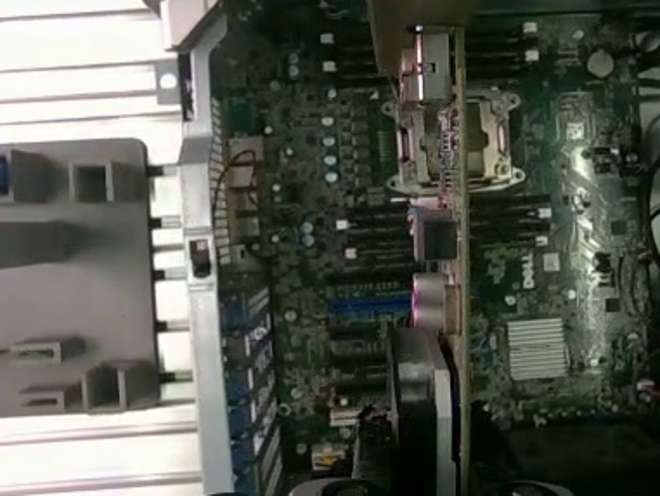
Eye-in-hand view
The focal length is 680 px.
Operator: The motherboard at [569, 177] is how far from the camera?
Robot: 500mm
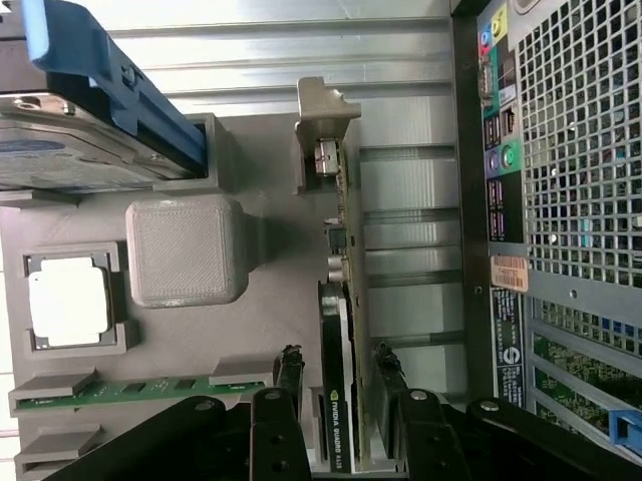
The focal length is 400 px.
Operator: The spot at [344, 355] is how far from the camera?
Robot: 168mm
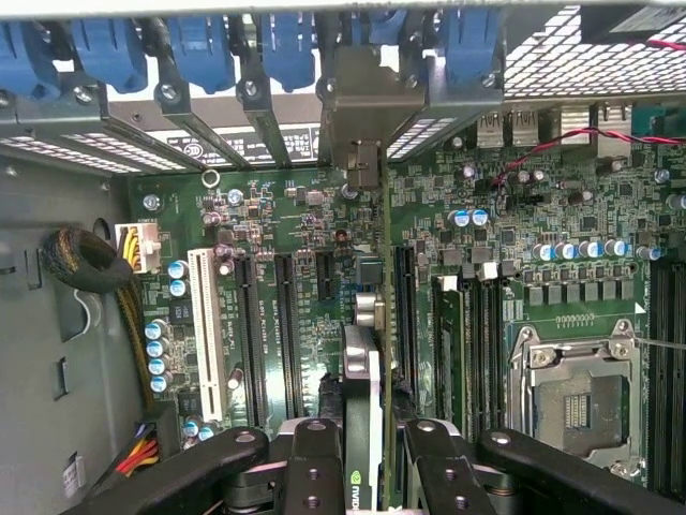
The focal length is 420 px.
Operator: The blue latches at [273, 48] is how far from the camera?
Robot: 95mm
